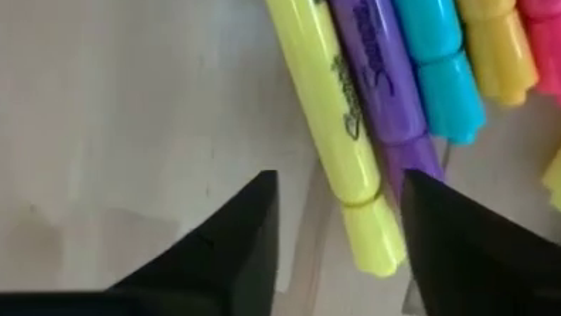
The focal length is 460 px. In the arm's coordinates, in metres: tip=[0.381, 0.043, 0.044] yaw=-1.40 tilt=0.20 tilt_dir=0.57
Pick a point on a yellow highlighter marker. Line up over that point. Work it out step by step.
Yellow highlighter marker: at (322, 84)
Spot straight below the gripper: (346, 156)
Gap right in the image ~ -0.007 m
Gap up in the image ~ 0.022 m
Image right, in the arm's axes = (cos(yaw), sin(yaw)) = (cos(-1.40), sin(-1.40)) = (0.170, -0.985)
Image up, in the arm's axes = (-sin(yaw), cos(yaw)) = (0.985, 0.170)
Move = gap right * image right + gap up * image up = -0.007 * (0.170, -0.985) + 0.022 * (0.985, 0.170) = (0.020, 0.011) m
Target = tip + move = (0.381, 0.043) + (0.020, 0.011) = (0.401, 0.054) m
Distance to move = sqrt(0.020**2 + 0.011**2) = 0.023 m
Lined up already (within 0.02 m)? 0.023 >= 0.02, so no
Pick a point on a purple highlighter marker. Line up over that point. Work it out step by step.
Purple highlighter marker: at (366, 20)
Spot straight below the gripper: (346, 156)
Gap right in the image ~ 0.005 m
Gap up in the image ~ 0.041 m
Image right, in the arm's axes = (cos(yaw), sin(yaw)) = (cos(-1.40), sin(-1.40)) = (0.170, -0.985)
Image up, in the arm's axes = (-sin(yaw), cos(yaw)) = (0.985, 0.170)
Move = gap right * image right + gap up * image up = 0.005 * (0.170, -0.985) + 0.041 * (0.985, 0.170) = (0.041, 0.002) m
Target = tip + move = (0.381, 0.043) + (0.041, 0.002) = (0.422, 0.045) m
Distance to move = sqrt(0.041**2 + 0.002**2) = 0.041 m
Lined up already (within 0.02 m)? 0.041 >= 0.02, so no
